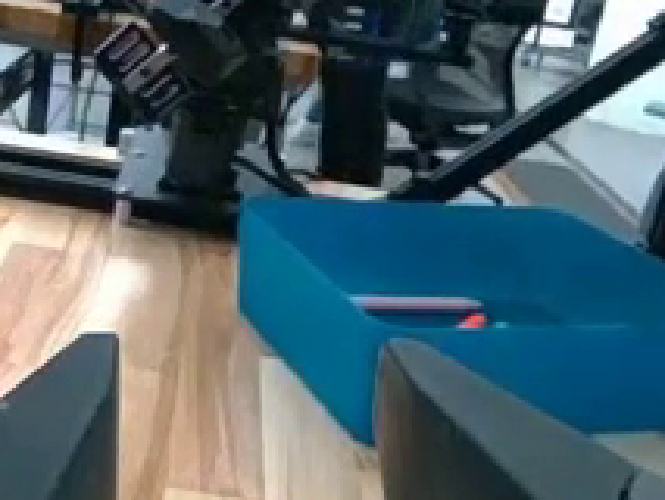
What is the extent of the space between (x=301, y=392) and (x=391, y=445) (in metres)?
0.45

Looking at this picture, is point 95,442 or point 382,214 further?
point 382,214

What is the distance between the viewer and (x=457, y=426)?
87 millimetres

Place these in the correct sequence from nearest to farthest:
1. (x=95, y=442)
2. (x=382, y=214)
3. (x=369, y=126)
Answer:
(x=95, y=442), (x=382, y=214), (x=369, y=126)

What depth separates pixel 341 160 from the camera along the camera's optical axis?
0.77 m

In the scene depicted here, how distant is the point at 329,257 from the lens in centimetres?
66.3

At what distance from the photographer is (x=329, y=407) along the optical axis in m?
0.53

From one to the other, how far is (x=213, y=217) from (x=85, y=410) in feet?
2.19

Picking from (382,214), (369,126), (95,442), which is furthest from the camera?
(369,126)

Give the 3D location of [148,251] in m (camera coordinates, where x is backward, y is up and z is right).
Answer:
(-0.699, -0.001, -0.130)

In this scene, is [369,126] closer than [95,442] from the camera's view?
No

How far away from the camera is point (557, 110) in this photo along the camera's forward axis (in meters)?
0.76

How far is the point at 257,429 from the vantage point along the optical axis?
19.81 inches

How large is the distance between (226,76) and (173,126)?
6.6 centimetres

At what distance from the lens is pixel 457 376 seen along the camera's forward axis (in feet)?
0.32

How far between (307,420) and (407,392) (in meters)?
0.43

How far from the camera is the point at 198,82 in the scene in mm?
735

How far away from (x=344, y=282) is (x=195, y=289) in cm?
9.8

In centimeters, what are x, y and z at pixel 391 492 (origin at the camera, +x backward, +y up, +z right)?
(-10.2, -2.4, 0.5)

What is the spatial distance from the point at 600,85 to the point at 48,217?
16.03 inches

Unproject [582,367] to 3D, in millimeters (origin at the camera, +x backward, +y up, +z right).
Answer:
(-544, -59, 124)

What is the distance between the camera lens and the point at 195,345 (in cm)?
57.5
